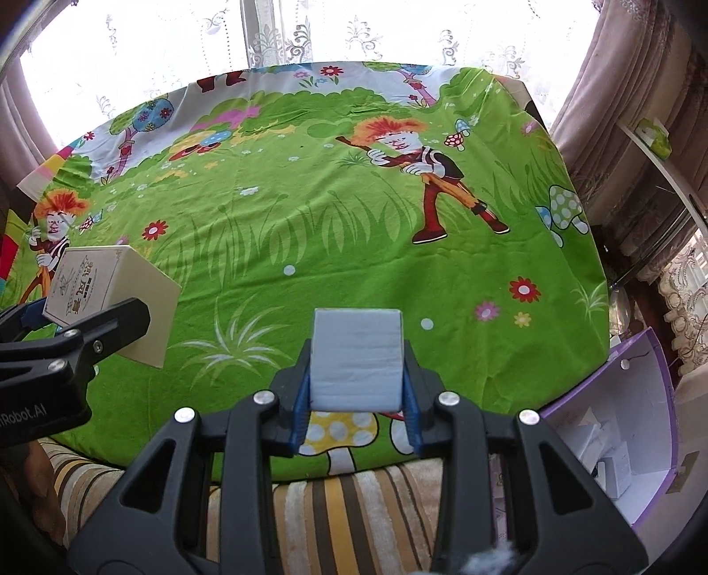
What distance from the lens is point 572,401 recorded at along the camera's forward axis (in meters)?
0.163

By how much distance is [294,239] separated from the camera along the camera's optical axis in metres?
0.244

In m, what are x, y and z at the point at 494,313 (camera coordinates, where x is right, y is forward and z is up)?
(0.116, 0.209, -0.033)

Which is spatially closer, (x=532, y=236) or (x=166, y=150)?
(x=532, y=236)

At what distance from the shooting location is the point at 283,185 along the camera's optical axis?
28.5 centimetres

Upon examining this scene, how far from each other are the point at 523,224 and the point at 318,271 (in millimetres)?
227

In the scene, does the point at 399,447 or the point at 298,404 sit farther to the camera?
the point at 399,447

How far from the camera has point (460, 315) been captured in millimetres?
209

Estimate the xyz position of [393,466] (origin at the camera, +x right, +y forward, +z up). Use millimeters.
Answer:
(23, 148, -128)

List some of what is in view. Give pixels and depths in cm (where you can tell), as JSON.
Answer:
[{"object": "small pale blue-grey box", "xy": [356, 358], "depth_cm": 9.5}, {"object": "purple-edged white carton", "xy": [623, 432]}, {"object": "striped cushion", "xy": [354, 509], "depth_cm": 10.8}]

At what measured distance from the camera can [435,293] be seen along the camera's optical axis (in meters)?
0.219

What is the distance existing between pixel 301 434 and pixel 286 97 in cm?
50.4

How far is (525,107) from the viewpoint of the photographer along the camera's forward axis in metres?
0.259

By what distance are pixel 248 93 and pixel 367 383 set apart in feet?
1.781

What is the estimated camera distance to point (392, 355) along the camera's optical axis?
96 millimetres

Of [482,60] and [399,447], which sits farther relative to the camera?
[482,60]

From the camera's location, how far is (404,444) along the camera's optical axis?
0.157m

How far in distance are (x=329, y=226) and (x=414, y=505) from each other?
23.6 cm
